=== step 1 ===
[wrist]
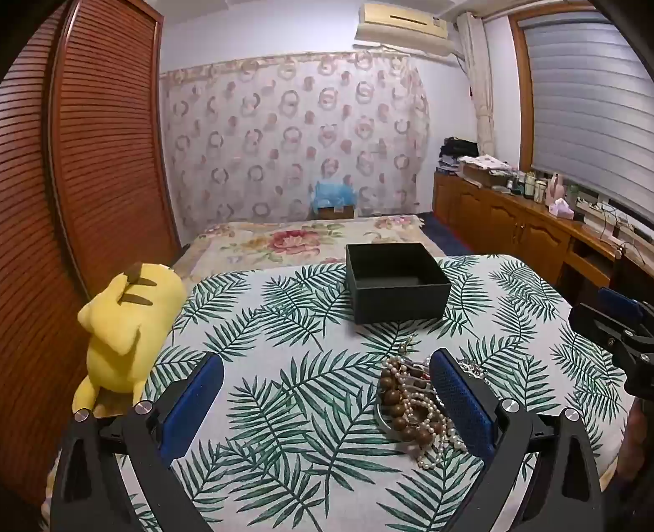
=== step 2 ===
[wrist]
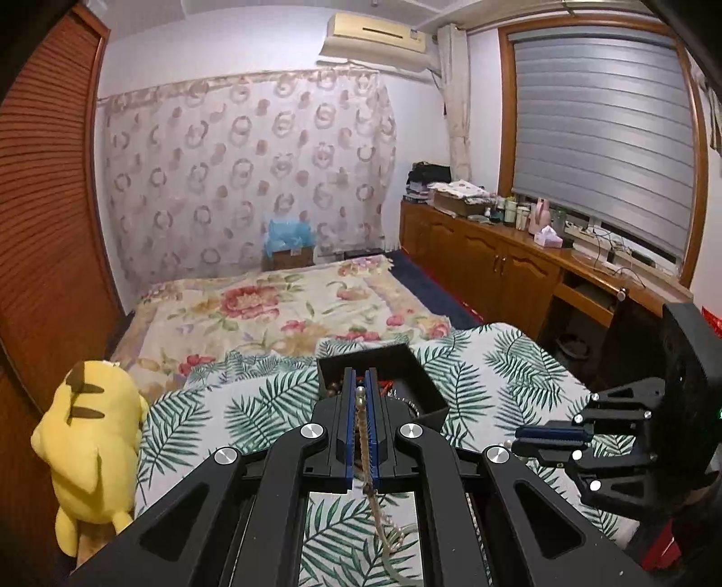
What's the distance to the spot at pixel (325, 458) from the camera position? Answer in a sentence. The distance from the camera to the spot at pixel (325, 458) comes out to 7.2 cm.
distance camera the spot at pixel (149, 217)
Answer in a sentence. Seen from the camera, the spot at pixel (149, 217) lies at a depth of 149.6 cm.
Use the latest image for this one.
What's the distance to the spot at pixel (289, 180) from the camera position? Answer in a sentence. From where the picture was taken, the spot at pixel (289, 180) is about 186.5 cm away.
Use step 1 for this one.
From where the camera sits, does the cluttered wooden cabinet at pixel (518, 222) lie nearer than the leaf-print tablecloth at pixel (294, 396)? No
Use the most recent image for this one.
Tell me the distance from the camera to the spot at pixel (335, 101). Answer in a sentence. From the lens, the spot at pixel (335, 101) is about 166.6 cm away.
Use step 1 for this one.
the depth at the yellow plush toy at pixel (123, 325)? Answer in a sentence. From the look of it, the yellow plush toy at pixel (123, 325) is 40.4 cm from the camera.
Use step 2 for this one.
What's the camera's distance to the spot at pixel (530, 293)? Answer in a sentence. From the lens, the spot at pixel (530, 293) is about 130.0 cm away.
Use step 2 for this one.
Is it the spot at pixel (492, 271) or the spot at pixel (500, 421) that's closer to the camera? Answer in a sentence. Comparing how far the spot at pixel (492, 271) and the spot at pixel (500, 421) are from the camera, the nearer is the spot at pixel (500, 421).
